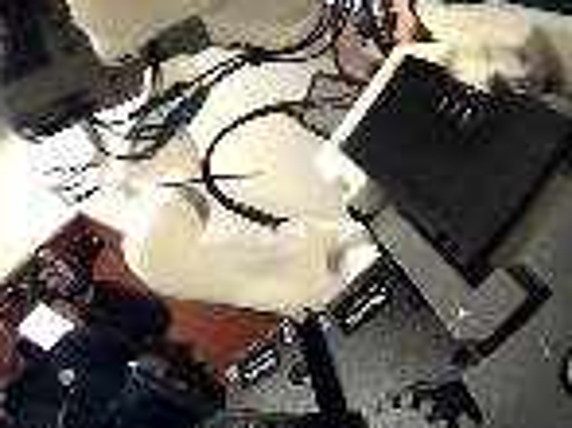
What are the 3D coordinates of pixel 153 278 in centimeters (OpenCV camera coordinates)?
(-17.3, 9.4, 37.9)

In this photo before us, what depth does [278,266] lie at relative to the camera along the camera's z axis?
420 millimetres

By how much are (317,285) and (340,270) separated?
3.8cm

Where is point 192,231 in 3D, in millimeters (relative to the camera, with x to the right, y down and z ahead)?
(-123, 27, 391)

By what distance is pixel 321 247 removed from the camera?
43.2 cm

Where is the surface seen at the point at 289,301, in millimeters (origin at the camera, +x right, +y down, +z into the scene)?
(8, 124, 428)

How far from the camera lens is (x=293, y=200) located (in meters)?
2.141

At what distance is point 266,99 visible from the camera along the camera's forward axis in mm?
2067

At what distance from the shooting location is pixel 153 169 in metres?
0.391

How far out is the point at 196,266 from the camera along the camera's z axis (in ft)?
1.296

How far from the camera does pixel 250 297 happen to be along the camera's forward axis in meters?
0.423

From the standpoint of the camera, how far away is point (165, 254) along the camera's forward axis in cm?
37.6

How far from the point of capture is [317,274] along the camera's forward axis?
1.402ft
